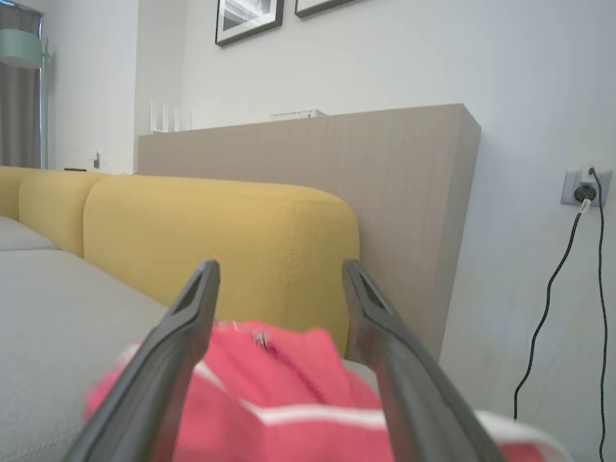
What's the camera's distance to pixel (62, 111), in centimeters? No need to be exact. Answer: 223 centimeters, roughly.
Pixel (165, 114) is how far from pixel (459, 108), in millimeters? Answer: Around 1451 millimeters.
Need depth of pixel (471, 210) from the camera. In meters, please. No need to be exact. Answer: It's 0.96 meters away.
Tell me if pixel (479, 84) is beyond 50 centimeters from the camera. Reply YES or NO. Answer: YES.
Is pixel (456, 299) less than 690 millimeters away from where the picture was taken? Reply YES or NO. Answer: NO.
